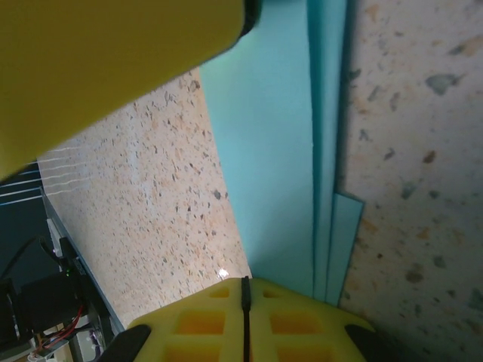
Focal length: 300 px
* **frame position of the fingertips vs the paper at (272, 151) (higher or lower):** lower
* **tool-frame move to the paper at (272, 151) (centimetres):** right by 1, up by 5 and forward by 0
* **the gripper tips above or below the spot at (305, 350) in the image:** above
